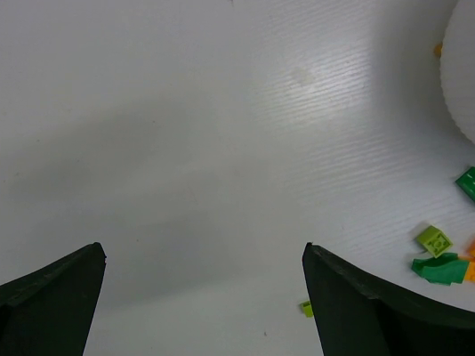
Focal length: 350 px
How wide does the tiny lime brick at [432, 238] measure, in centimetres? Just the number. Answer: 2.1
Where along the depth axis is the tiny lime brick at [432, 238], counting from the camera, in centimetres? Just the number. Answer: 25.9
